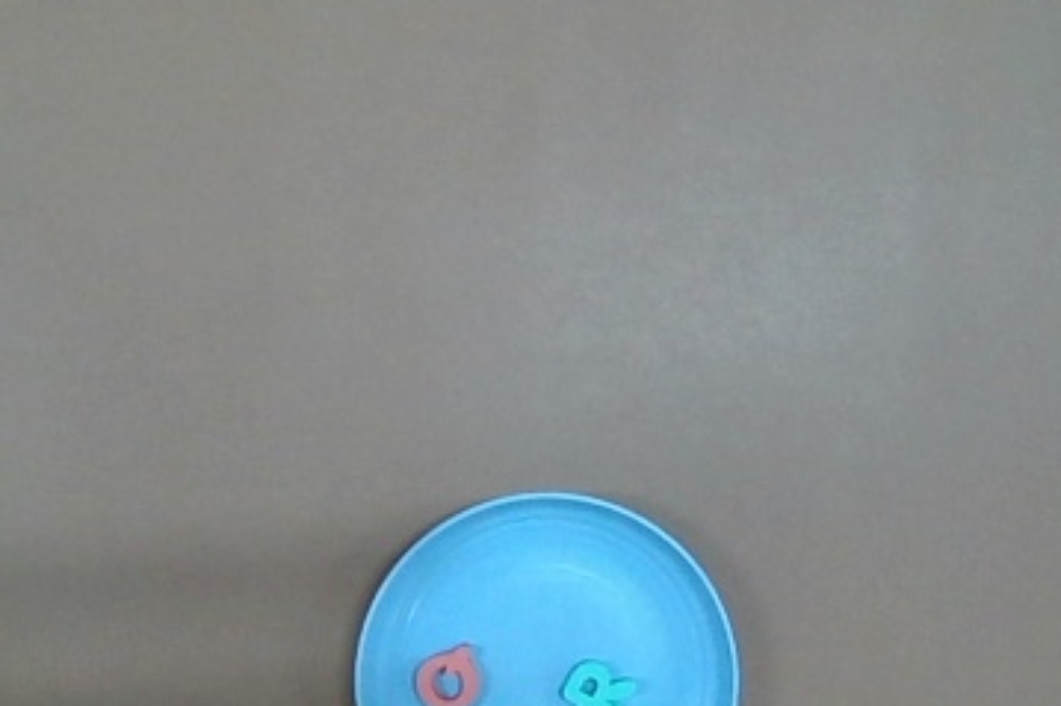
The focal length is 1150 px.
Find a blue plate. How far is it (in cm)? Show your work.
Pixel: (548, 674)
Opposite edges: (356, 680), (737, 680)
Size in the image = 737 − 356 = 381 px
Physical size ≈ 19.7 cm
Depth = focal length × physical size / size in the image = 1150 × 19.7 / 381 = 59.5 cm
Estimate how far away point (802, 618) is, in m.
0.608
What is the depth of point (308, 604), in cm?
61.0
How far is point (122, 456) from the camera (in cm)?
60.5
